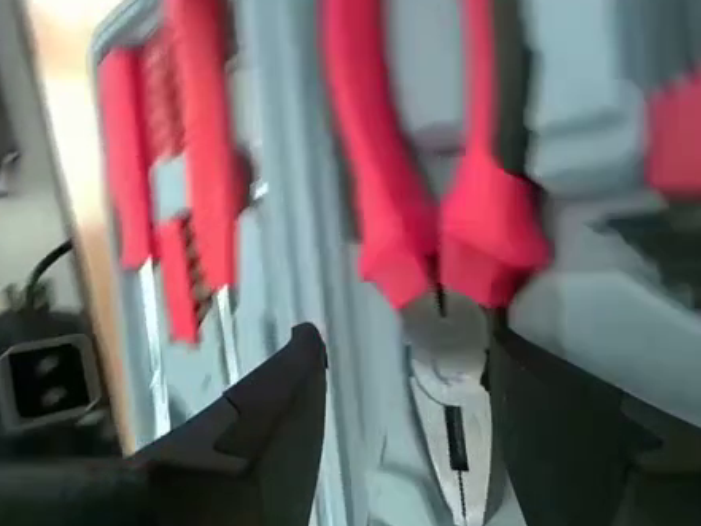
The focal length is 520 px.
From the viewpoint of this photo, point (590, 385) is 8 centimetres away.
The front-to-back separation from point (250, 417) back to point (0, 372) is 21 centimetres.
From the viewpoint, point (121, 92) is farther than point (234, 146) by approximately 5 centimetres.
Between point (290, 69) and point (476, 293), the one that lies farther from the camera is point (290, 69).
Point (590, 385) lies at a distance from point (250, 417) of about 5 centimetres.
